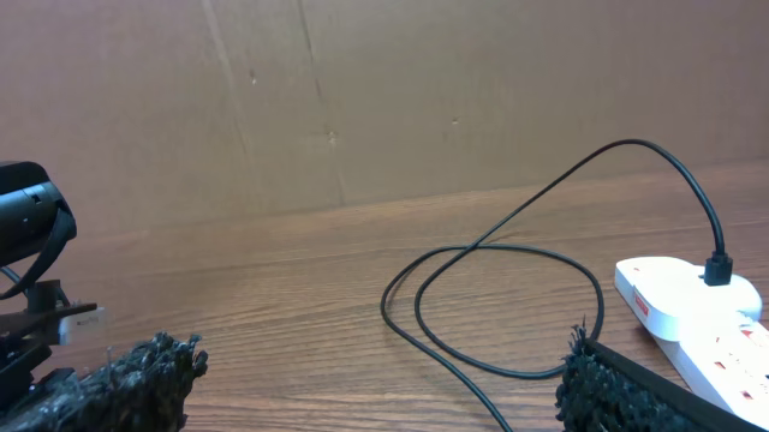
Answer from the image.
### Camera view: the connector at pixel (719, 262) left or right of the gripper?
With the gripper as reference, the connector at pixel (719, 262) sits to the right.

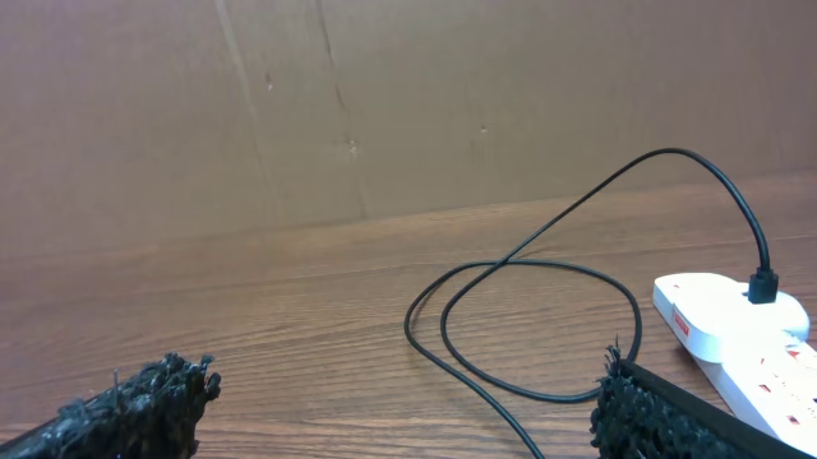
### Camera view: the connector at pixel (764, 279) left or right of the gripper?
With the gripper as reference, the connector at pixel (764, 279) sits to the right.

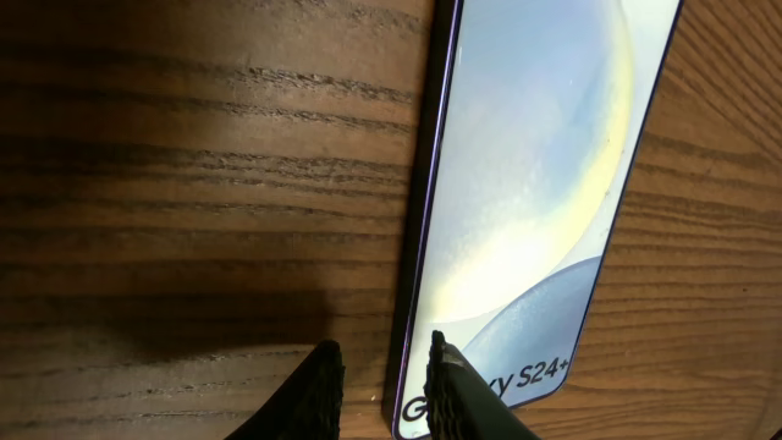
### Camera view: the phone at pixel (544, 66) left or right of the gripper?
With the gripper as reference, the phone at pixel (544, 66) sits to the right.

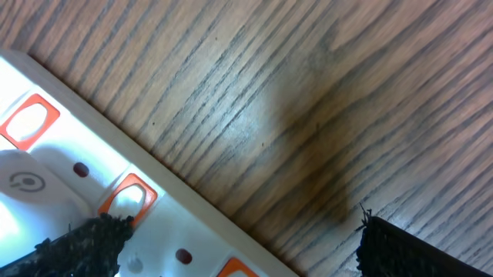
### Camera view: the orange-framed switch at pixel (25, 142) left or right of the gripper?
With the gripper as reference, the orange-framed switch at pixel (25, 142) sits to the left.

